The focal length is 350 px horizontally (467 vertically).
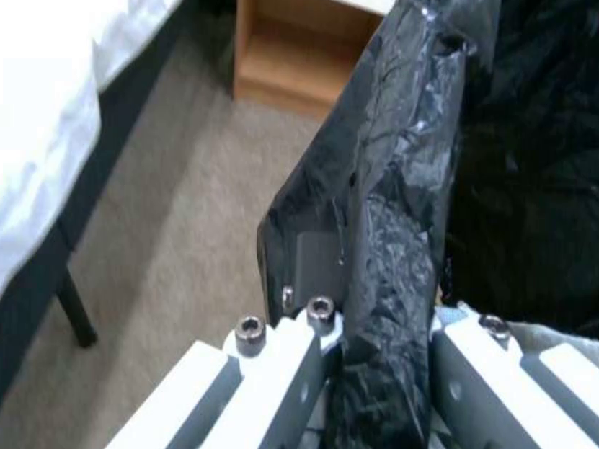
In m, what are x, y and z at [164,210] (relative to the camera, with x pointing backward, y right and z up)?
(-0.771, -0.288, 0.023)

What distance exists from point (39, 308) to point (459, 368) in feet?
1.568

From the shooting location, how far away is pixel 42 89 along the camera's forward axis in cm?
28.0

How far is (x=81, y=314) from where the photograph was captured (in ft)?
1.859

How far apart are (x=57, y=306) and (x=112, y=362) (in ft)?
0.425

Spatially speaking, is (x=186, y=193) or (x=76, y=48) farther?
(x=186, y=193)

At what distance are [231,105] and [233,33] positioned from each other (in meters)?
0.290

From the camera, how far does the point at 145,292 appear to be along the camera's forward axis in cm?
67.4

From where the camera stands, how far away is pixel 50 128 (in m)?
0.292

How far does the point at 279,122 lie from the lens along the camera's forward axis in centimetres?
99.6

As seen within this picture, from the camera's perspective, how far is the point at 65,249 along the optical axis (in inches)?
18.01

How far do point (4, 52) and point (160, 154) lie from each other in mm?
614

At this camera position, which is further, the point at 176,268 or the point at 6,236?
the point at 176,268

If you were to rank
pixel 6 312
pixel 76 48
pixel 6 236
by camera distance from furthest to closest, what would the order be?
pixel 6 312
pixel 76 48
pixel 6 236

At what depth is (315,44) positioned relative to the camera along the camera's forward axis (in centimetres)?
111.3

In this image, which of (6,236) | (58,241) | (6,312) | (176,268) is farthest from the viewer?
(176,268)

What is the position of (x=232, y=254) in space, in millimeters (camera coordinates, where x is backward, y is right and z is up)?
(-753, -139, -46)

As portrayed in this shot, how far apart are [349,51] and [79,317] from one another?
92.8 centimetres

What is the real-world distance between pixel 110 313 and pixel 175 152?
0.333 m

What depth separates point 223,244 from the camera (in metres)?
0.761

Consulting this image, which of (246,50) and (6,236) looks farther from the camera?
(246,50)

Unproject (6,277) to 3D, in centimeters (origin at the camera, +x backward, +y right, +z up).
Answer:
(-28.1, -22.6, -3.1)

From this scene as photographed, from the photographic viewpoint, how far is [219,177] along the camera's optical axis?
2.788 ft
